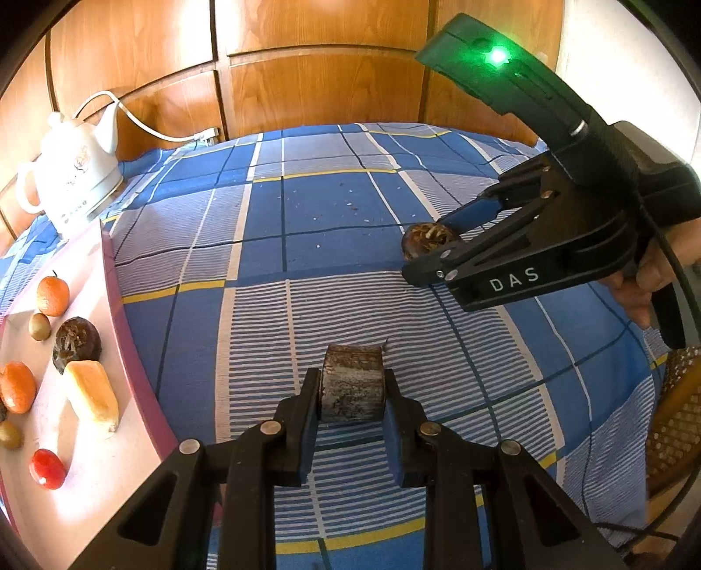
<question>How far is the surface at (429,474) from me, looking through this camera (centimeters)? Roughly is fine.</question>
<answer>6 centimeters</answer>
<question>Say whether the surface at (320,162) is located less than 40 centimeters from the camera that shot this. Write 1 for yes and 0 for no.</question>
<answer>1</answer>
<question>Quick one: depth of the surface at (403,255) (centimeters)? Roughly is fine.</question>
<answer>19 centimeters</answer>
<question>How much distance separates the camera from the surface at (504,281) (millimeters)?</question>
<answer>89 millimeters</answer>
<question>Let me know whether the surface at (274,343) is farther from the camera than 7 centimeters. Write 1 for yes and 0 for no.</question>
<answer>1</answer>
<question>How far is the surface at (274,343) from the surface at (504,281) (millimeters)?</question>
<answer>115 millimeters</answer>
